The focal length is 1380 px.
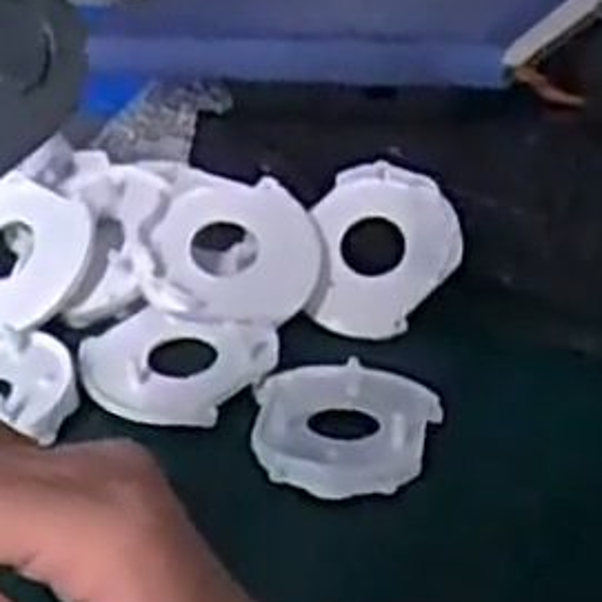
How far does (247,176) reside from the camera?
23.08 inches

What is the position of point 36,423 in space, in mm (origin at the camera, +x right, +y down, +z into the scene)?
(-90, 41, 478)

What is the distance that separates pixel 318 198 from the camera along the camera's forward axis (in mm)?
546

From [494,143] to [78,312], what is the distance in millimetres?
173

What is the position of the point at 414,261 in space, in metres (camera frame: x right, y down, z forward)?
(0.045, -0.016, 0.541)

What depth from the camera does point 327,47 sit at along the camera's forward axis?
54.6cm

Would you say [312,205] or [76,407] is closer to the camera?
[76,407]

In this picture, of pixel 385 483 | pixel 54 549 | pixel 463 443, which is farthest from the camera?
pixel 463 443

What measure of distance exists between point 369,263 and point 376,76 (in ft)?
0.242

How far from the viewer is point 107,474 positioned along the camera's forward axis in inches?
10.88

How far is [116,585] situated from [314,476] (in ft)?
0.635

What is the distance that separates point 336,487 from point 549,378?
0.104m

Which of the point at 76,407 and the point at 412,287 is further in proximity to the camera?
the point at 412,287

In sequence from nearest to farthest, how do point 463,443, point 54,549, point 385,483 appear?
point 54,549, point 385,483, point 463,443

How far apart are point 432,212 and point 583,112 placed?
7.5 centimetres

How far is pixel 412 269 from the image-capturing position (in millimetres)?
540

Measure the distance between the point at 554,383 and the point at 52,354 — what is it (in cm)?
18.3

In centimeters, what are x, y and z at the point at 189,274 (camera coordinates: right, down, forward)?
(-4.2, -1.0, 52.7)

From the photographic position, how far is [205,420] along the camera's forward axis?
48.5 cm

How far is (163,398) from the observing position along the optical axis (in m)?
0.490

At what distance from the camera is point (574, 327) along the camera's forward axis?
1.710 ft

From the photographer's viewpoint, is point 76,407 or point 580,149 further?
point 580,149

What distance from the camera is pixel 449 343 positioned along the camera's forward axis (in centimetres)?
51.6
